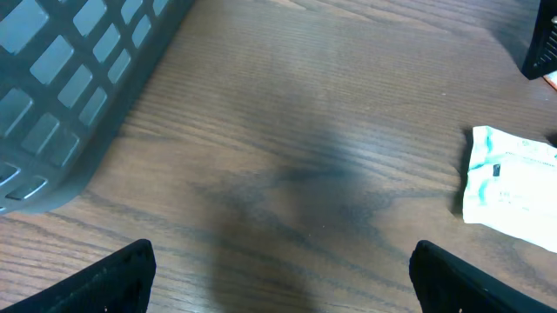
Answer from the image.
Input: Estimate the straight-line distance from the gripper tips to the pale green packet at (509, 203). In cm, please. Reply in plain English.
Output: From the fingertips, the distance to the pale green packet at (509, 203) comes to 20.4 cm.
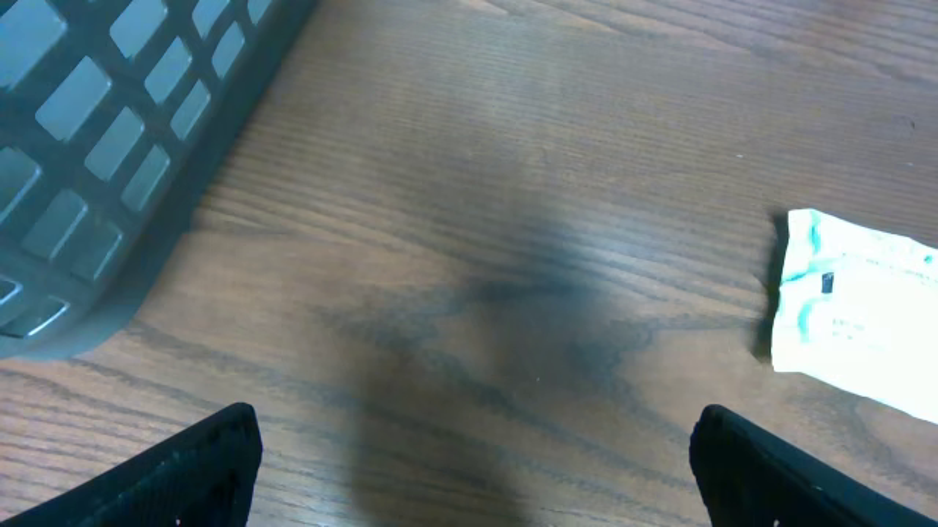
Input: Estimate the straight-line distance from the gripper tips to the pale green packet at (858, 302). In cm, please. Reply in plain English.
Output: From the fingertips, the distance to the pale green packet at (858, 302) comes to 21.4 cm.
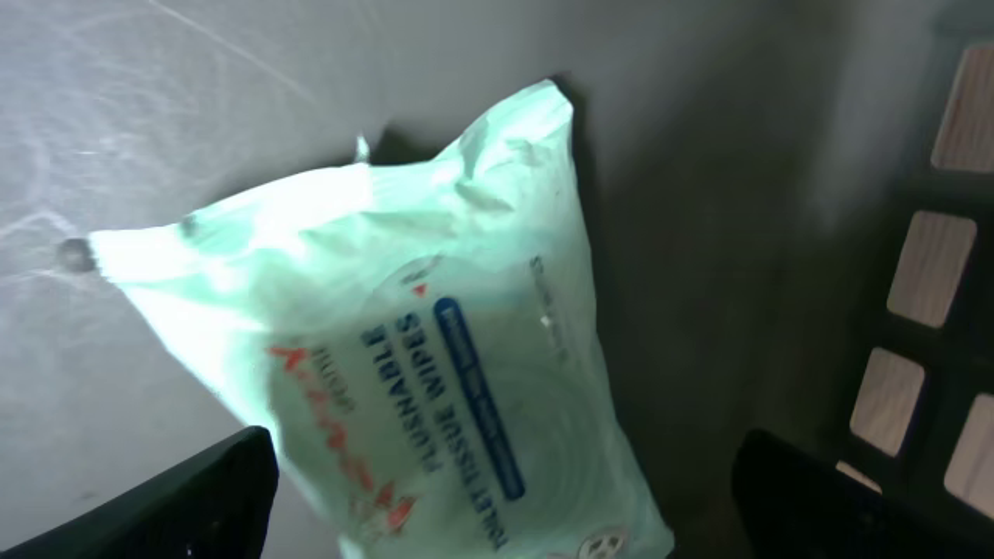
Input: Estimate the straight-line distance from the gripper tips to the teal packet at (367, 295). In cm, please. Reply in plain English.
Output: From the fingertips, the distance to the teal packet at (367, 295) comes to 3.9 cm.
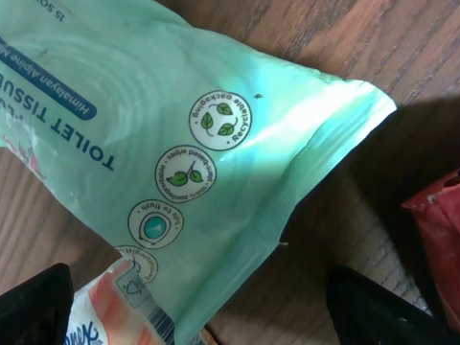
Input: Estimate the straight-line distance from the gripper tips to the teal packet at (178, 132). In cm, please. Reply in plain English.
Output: From the fingertips, the distance to the teal packet at (178, 132) comes to 5.0 cm.
